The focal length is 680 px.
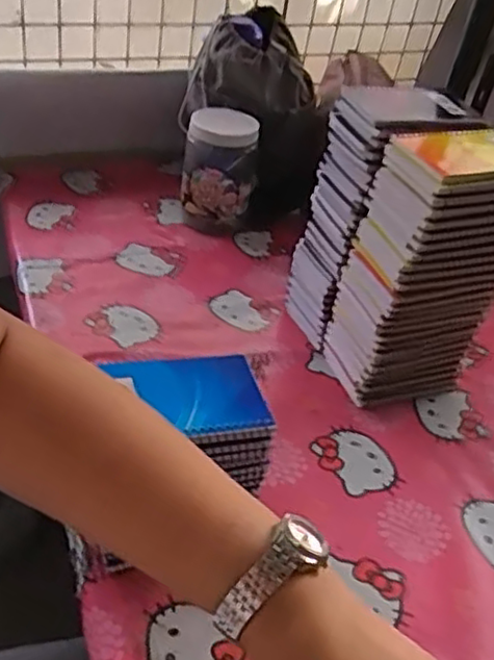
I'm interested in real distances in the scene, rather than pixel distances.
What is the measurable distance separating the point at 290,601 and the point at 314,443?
39.9 cm

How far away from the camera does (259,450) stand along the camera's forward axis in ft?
1.694

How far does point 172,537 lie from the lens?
1.070ft

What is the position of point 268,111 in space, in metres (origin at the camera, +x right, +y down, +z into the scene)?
(0.030, -0.316, 0.977)

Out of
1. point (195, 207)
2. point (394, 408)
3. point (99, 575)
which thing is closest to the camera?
point (99, 575)

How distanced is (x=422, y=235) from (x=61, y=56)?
0.681 meters

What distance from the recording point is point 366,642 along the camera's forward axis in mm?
310

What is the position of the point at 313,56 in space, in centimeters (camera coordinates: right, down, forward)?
(11.6, -48.6, 120.6)

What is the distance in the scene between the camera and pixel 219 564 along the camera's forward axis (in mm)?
317

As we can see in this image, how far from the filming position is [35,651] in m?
0.623

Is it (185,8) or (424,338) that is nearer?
(424,338)

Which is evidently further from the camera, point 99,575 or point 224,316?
point 224,316

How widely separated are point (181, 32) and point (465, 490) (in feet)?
2.680

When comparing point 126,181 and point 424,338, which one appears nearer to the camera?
point 424,338

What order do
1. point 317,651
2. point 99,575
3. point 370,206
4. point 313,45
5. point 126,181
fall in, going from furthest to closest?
point 313,45, point 126,181, point 370,206, point 99,575, point 317,651

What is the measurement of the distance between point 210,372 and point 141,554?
0.751ft

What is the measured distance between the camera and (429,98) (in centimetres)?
73.4

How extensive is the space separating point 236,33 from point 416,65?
527 mm

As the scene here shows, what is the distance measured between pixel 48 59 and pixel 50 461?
2.785 feet

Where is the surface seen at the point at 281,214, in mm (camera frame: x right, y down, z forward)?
(50, -174, 1023)

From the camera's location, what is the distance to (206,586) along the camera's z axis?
31.9 centimetres

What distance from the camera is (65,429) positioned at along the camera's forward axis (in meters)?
0.350

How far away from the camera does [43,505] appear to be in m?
0.355
